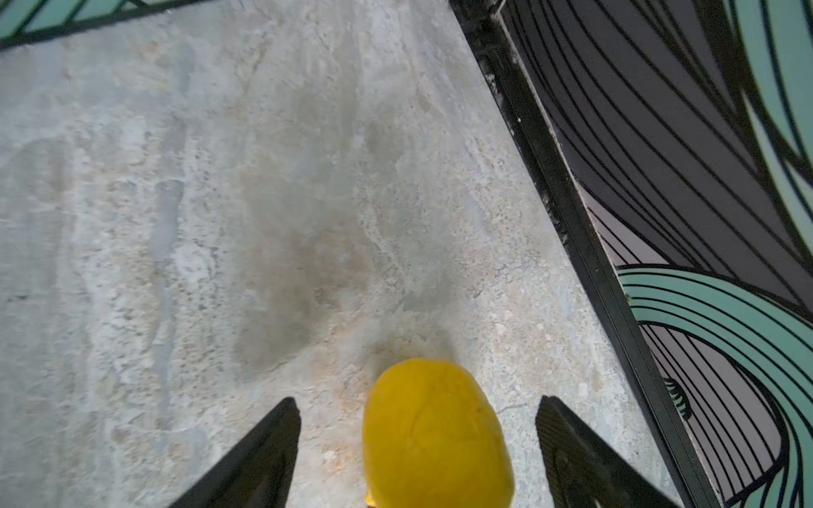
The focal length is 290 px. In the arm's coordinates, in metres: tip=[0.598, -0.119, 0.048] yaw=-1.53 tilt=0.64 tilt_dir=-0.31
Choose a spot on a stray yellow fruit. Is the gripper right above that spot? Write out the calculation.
Stray yellow fruit: at (436, 440)
Spot straight below the gripper: (414, 413)
Error right in the image ≈ 0.003 m
Error up in the image ≈ -0.002 m
Image right, in the arm's axes = (cos(yaw), sin(yaw)) = (cos(-1.53), sin(-1.53)) = (0.041, -0.999)
Image up, in the arm's axes = (-sin(yaw), cos(yaw)) = (0.999, 0.041)
Move = error right × image right + error up × image up = 0.003 × (0.041, -0.999) + (-0.002) × (0.999, 0.041) = (-0.002, -0.003) m
Target = tip + move = (0.598, -0.119) + (-0.002, -0.003) = (0.596, -0.122) m
Distance to move = √((-0.002)² + (-0.003)²) = 0.004 m
Lined up (within 0.02 m)? 0.004 < 0.02, so yes
